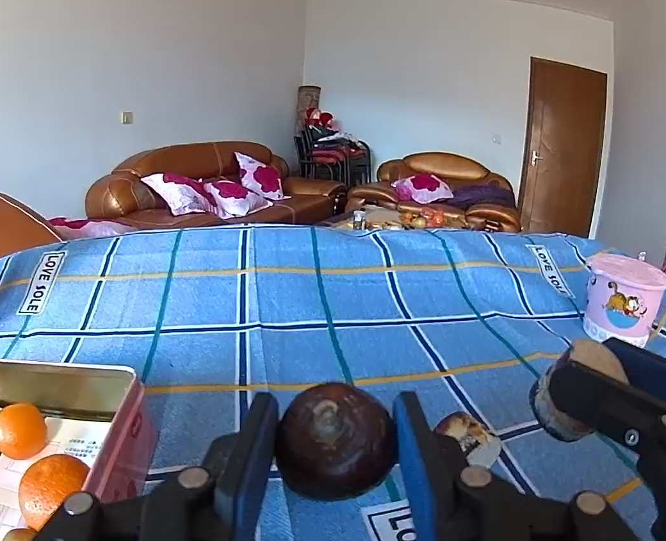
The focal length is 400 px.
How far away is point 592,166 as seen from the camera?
11.274ft

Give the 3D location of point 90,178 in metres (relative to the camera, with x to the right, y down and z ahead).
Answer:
(-1.580, -0.637, 2.168)

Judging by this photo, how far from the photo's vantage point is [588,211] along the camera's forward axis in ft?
11.750

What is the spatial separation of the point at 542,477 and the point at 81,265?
1.514ft

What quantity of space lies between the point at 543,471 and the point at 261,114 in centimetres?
401.7

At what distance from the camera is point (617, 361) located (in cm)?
12.4

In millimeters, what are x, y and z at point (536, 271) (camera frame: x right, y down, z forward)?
(262, -3, 457)

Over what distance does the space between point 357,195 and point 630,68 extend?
3124mm

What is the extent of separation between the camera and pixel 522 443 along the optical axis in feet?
0.702

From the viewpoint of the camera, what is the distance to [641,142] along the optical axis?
2615 mm

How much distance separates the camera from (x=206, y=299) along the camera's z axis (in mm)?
357

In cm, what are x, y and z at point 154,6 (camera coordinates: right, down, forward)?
(-131.8, -201.0, 222.1)

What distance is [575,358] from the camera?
11.8 centimetres

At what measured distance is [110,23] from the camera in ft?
6.384

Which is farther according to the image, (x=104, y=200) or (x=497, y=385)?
(x=104, y=200)

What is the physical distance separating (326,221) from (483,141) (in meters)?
2.003

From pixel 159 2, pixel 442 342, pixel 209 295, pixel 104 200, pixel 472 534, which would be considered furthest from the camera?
pixel 159 2

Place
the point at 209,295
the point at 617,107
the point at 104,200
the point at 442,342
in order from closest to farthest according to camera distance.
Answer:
1. the point at 442,342
2. the point at 209,295
3. the point at 104,200
4. the point at 617,107

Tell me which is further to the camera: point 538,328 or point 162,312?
point 538,328

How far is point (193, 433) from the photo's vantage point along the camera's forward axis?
21.6 centimetres

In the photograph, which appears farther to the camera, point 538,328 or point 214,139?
point 214,139

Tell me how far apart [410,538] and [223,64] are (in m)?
3.677

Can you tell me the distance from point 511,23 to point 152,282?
177.04 inches
